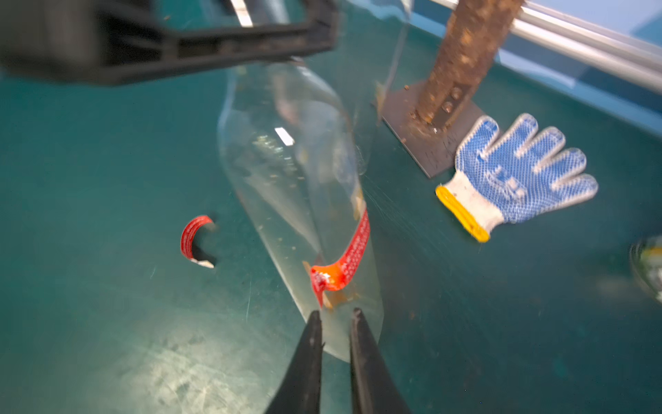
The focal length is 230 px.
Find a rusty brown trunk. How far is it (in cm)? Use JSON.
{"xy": [479, 23], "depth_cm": 21.3}
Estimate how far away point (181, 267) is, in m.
0.25
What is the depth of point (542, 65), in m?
0.39
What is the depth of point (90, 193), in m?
0.28
